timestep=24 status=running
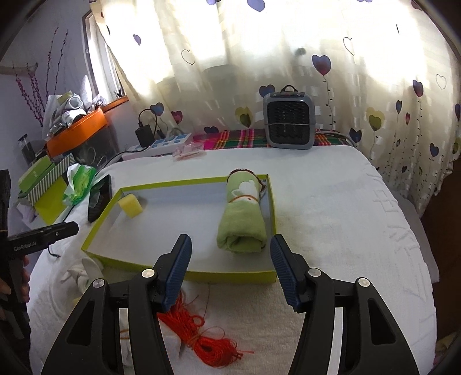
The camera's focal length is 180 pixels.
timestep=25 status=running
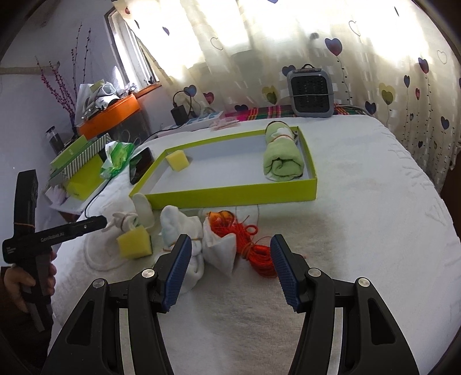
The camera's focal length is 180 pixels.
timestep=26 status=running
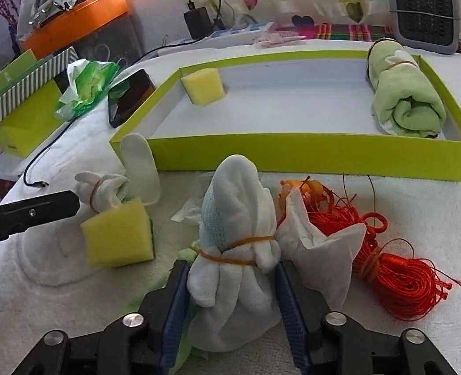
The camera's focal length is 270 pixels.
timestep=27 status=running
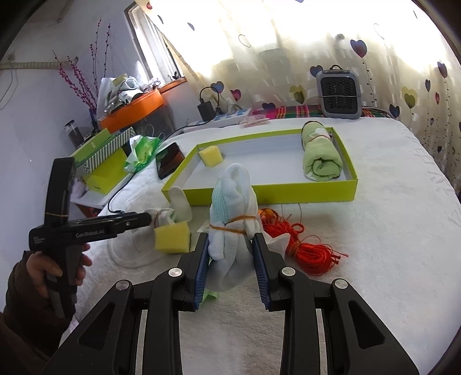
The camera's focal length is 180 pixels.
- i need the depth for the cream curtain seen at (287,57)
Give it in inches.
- Approximately 16.3 in.
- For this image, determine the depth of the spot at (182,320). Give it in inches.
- Approximately 5.5 in.
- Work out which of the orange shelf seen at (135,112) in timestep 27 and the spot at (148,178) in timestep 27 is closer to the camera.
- The spot at (148,178) in timestep 27.
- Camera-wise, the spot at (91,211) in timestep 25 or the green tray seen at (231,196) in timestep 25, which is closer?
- The green tray seen at (231,196) in timestep 25.
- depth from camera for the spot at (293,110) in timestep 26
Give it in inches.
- Approximately 9.0 in.
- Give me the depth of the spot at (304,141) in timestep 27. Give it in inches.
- Approximately 10.1 in.
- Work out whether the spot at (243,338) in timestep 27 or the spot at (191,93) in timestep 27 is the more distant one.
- The spot at (191,93) in timestep 27.
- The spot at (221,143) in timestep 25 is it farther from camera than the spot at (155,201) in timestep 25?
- Yes.
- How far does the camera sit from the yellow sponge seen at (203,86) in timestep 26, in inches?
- Approximately 10.5 in.
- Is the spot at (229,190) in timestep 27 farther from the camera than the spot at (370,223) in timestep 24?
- No.
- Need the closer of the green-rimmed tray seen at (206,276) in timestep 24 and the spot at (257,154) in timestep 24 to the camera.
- The green-rimmed tray seen at (206,276) in timestep 24.
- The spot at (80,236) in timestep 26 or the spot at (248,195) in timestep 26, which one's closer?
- The spot at (248,195) in timestep 26.
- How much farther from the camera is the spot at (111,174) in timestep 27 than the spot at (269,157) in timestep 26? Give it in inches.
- 12.2 in.
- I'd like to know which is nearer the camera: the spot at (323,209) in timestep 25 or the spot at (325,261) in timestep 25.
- The spot at (325,261) in timestep 25.
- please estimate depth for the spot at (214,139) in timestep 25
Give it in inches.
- Approximately 12.9 in.
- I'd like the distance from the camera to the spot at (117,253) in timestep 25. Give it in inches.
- Approximately 8.6 in.
